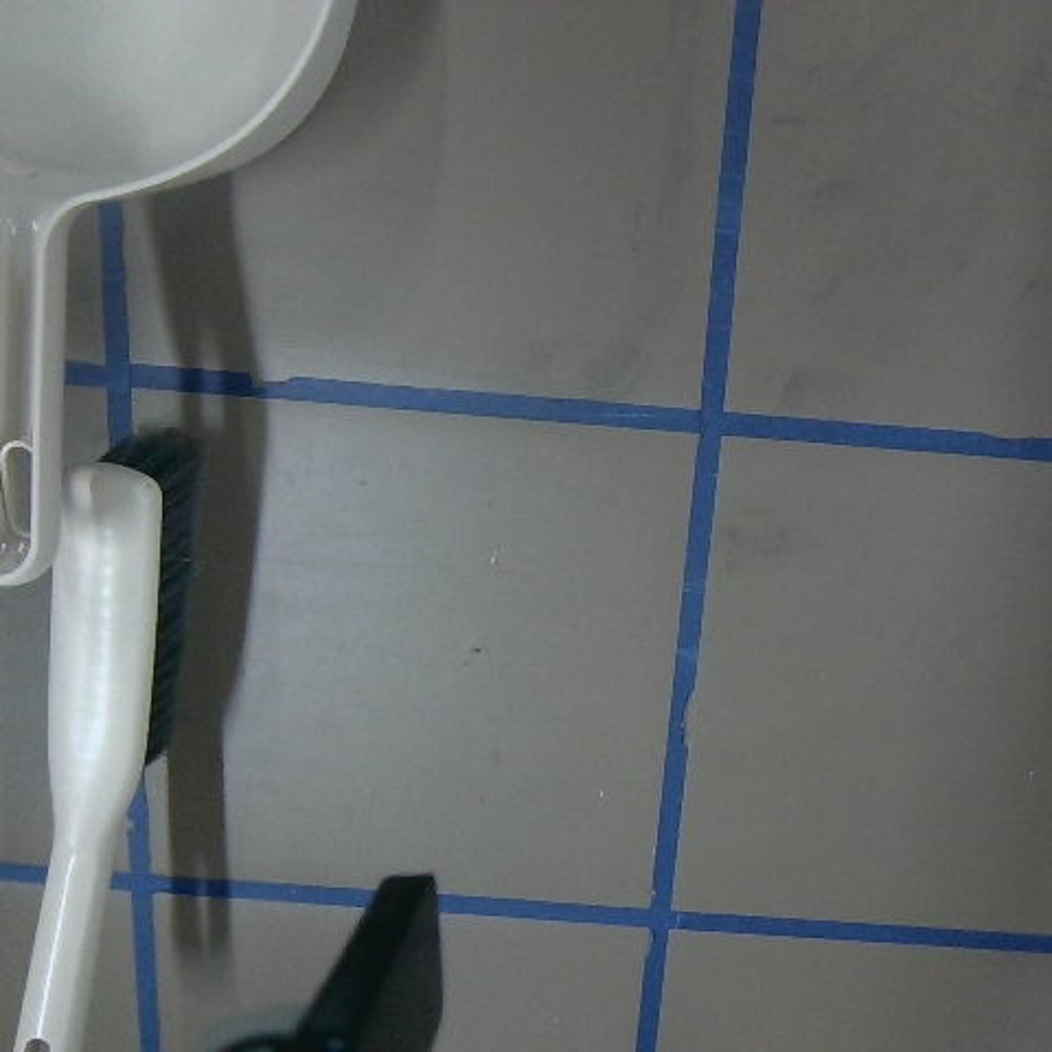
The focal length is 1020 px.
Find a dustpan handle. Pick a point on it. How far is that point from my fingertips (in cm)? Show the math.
Where the fingertips would meet: at (746, 895), depth ≈ 16.0 cm
Dustpan handle: at (16, 250), depth ≈ 33.6 cm
Forward = object depth - fingertip depth = 33.6 - 16.0 = 17.6 cm
Right of the fingertips ≈ -22.9 cm
Down from the fingertips ≈ -15.0 cm
Distance = √(forward² + right² + down²) = √(17.6² + (-22.9)² + (-15.0)²) = 32.5 cm
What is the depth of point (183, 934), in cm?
48.0
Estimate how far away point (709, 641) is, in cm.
44.7
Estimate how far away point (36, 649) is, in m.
0.445
